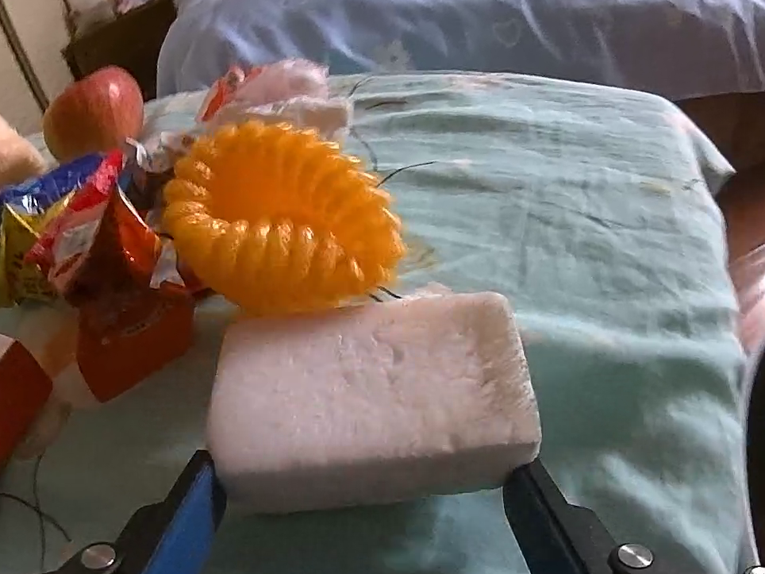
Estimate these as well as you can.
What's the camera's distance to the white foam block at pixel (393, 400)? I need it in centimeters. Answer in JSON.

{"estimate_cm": 11.0}

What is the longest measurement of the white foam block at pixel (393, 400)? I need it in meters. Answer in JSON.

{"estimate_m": 0.077}

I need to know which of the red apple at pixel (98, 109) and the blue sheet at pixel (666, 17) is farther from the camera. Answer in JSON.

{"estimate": "blue sheet"}

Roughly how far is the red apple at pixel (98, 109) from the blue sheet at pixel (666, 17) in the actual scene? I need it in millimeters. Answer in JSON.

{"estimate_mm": 723}

